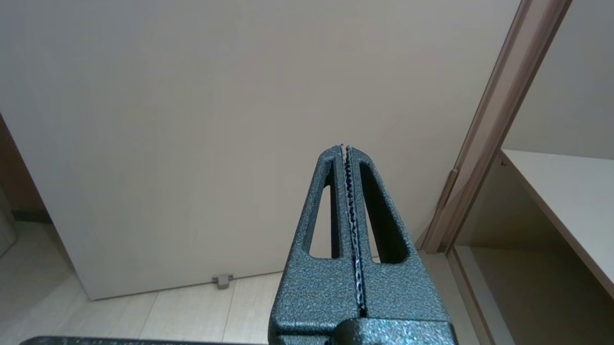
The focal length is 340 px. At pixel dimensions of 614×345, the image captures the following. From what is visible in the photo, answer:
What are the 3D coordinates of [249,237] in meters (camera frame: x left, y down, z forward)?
(0.141, 0.157, 0.821)

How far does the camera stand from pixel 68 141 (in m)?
0.604

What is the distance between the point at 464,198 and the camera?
86.3 cm

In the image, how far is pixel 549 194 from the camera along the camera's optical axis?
2.098 feet

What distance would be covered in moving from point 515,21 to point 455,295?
67.6 centimetres

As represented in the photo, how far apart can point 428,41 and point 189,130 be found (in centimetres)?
46.6

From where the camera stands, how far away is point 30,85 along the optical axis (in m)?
0.544

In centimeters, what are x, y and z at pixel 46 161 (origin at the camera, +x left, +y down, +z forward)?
(47.3, -2.1, 61.5)

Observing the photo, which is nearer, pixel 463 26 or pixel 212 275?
pixel 463 26

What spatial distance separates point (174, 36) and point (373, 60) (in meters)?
0.340

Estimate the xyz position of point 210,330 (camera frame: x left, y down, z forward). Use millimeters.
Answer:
(226, 366, 785)

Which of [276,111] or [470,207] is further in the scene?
[470,207]

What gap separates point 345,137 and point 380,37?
0.672 ft

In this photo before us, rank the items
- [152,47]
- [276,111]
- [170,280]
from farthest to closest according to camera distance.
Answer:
[170,280], [276,111], [152,47]

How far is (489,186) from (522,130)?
0.159 meters

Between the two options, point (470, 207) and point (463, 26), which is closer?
point (463, 26)

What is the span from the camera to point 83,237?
0.719m

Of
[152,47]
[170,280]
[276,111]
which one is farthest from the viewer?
[170,280]

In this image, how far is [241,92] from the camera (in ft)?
2.003

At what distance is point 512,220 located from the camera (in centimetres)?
89.0

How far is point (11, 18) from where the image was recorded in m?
0.491

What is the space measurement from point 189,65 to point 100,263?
20.09 inches

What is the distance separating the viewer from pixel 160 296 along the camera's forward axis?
847mm
